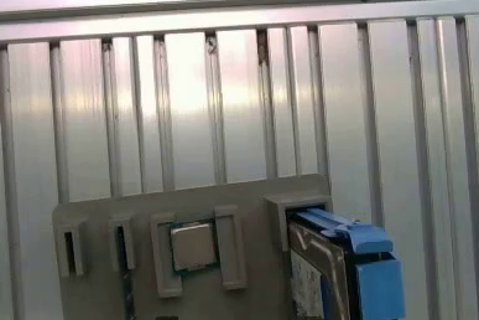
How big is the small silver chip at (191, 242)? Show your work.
Real size ≈ 3.3 cm
Endpoints: (189, 224), (196, 269)
Size in pixels = √((196 − 189)² + (269 − 224)²) = 46 px
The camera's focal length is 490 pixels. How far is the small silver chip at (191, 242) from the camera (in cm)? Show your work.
Distance from the camera = focal length × real size / size in pixels = 490 × 3.3 / 46 = 35.2 cm
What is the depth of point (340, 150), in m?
0.382
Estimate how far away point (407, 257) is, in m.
0.381
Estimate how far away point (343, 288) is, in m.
0.226
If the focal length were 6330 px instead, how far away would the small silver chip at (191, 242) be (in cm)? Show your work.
Distance from the camera = focal length × real size / size in pixels = 6330 × 3.3 / 46 = 454.1 cm
